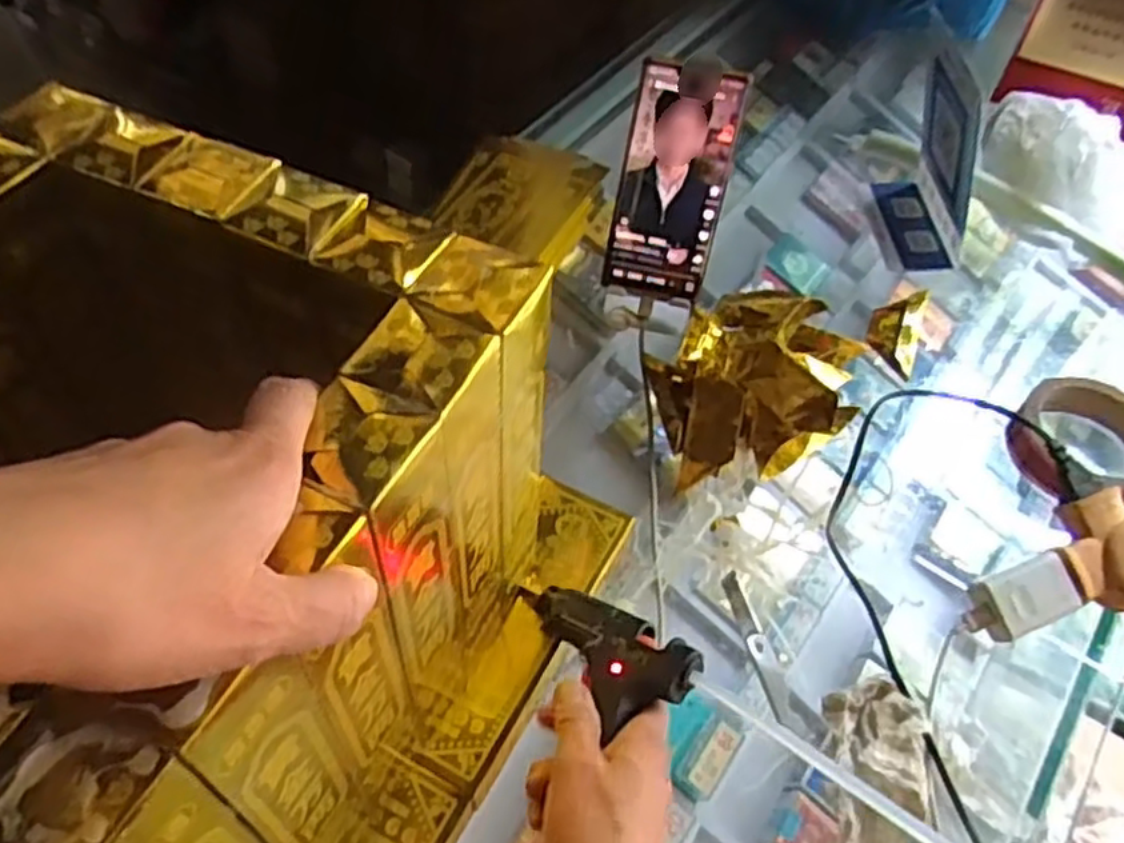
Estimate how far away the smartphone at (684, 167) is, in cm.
63.0
